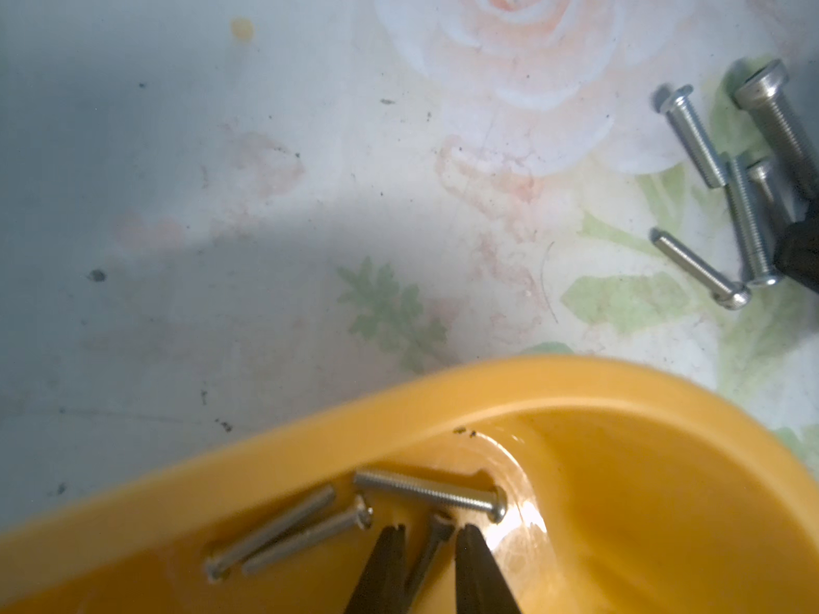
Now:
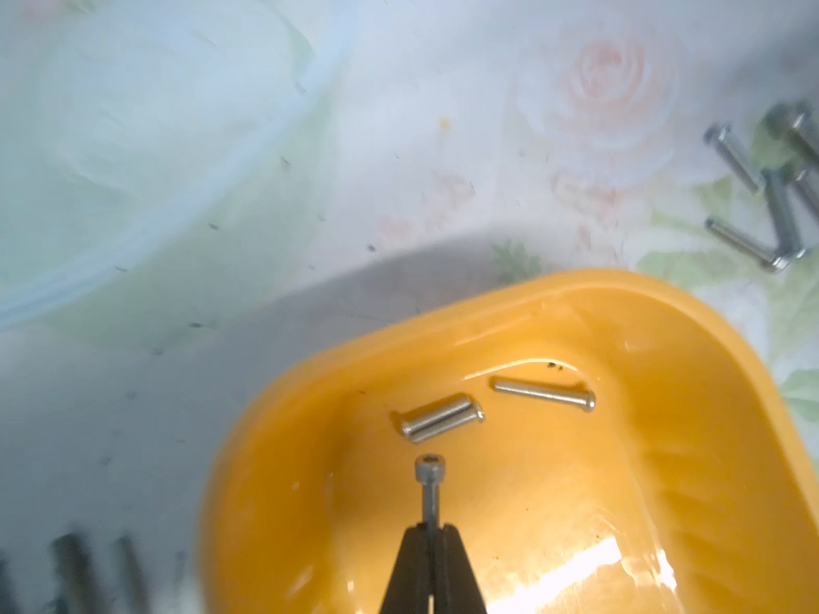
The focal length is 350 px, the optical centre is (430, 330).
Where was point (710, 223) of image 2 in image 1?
[658, 235]
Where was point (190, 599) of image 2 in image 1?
out of view
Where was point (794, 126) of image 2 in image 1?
[769, 94]
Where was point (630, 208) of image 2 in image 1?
[554, 208]
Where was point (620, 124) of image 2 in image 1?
[542, 66]
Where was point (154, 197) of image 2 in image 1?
out of view
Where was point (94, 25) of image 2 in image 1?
out of view
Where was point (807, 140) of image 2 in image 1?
[779, 116]
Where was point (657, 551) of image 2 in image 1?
out of view
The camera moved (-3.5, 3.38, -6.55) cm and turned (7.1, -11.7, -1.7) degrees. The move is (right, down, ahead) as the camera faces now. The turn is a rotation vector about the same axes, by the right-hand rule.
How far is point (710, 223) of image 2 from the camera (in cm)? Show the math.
In image 1: (658, 235)
Lens distortion: small
Corrected for the turn = (658, 235) rotated by (-7.1, 11.7, 1.7) degrees = (771, 277)
Disparity in x = 771 - 710 = 61 px
Pixels from centre = 771 - 430 = 341 px
Depth = (focal length × move right - pixels from centre × move ahead) / disparity = (350 × (-3.5) - 341 × (-6.55)) / 61 = (-1225 - (-2233.55)) / 61 = 1008.55 / 61 = 16.5 cm
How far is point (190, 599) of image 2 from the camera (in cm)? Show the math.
In image 1: out of view, so can't triangulate
Depth ≈ 15.1 cm
